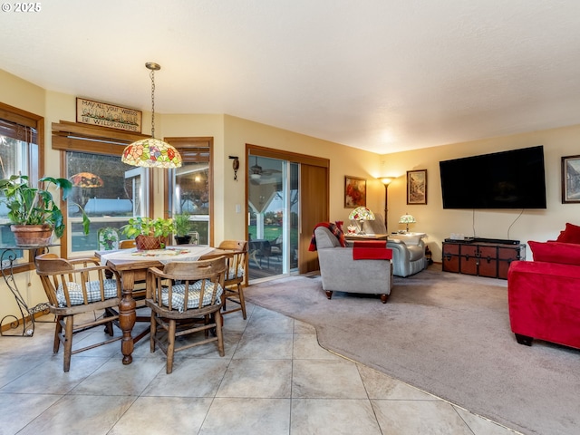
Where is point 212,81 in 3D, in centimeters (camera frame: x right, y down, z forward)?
(-82, -144, 309)

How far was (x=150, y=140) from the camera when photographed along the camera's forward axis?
261 centimetres

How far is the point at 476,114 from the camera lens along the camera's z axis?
13.3ft

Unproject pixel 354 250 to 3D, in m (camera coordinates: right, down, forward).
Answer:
(0.79, 0.40, 3.56)

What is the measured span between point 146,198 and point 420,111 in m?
3.95

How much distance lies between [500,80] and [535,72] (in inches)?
10.8

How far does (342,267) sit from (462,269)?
2.83 meters

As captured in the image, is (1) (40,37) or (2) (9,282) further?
(2) (9,282)

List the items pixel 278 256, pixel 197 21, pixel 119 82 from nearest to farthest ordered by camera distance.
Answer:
pixel 197 21
pixel 119 82
pixel 278 256

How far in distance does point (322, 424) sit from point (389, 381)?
2.09 ft

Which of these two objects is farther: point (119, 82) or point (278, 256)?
point (278, 256)

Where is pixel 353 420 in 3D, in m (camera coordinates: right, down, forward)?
(0.35, 1.11, 1.60)

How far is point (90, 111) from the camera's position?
140 inches

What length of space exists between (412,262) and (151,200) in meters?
4.25

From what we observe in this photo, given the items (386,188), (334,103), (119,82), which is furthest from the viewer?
(386,188)

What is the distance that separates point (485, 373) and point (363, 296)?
6.20 ft

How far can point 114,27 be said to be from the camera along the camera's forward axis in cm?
218

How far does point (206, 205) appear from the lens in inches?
166

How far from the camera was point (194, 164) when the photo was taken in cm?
421

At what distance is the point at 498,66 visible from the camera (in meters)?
2.75

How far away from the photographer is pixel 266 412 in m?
1.67

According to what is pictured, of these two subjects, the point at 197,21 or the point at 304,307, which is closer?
the point at 197,21

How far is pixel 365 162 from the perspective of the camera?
21.3 feet
